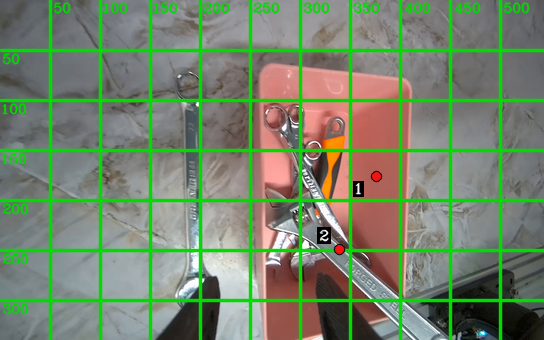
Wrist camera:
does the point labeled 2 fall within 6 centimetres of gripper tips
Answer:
No.
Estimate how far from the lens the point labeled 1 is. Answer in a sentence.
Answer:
Looking through the camera, the point labeled 1 is about 22.8 centimetres away.
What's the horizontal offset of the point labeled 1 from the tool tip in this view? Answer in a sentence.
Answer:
I need to move sideways to line up with the point labeled 1, and the move is 12.9 centimetres to the right.
